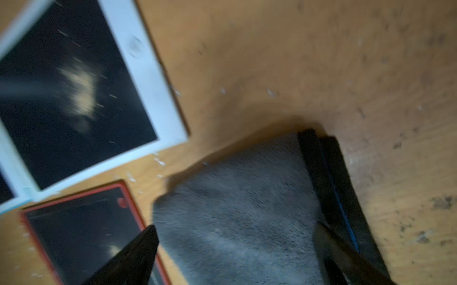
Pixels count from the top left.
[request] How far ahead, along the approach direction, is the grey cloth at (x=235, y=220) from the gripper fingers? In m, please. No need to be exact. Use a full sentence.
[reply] The axial distance from the jaws to the grey cloth at (x=235, y=220) is 0.02 m.
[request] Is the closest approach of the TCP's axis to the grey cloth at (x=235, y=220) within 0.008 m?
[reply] Nope.
